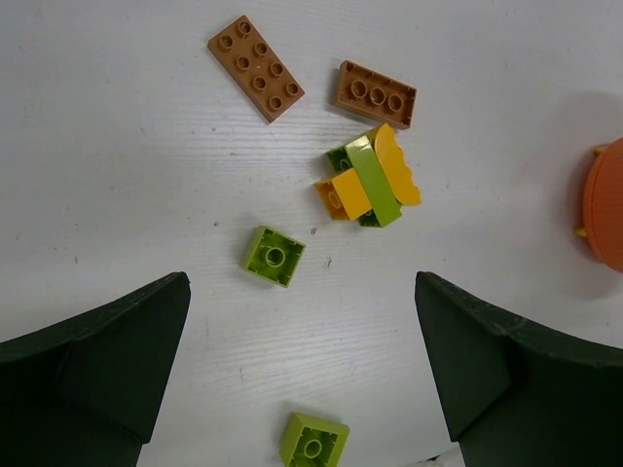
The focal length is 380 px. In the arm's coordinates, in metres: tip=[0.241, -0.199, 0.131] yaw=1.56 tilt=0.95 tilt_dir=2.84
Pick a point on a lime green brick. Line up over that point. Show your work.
Lime green brick: at (312, 443)
Going straight down, the gripper lands at: (246, 264)
Error right in the image ~ 0.049 m
Error up in the image ~ -0.131 m
Image right, in the arm's axes = (cos(yaw), sin(yaw)) = (cos(1.56), sin(1.56)) = (0.011, 1.000)
Image up, in the arm's axes = (-sin(yaw), cos(yaw)) = (-1.000, 0.011)
Move = error right * image right + error up * image up = 0.049 * (0.011, 1.000) + (-0.131) * (-1.000, 0.011) = (0.132, 0.048) m
Target = tip + move = (0.241, -0.199) + (0.132, 0.048) = (0.373, -0.151) m
Length of the move = sqrt(0.132**2 + 0.048**2) = 0.140 m
Lined up already (within 0.02 m)? 0.140 >= 0.02, so no
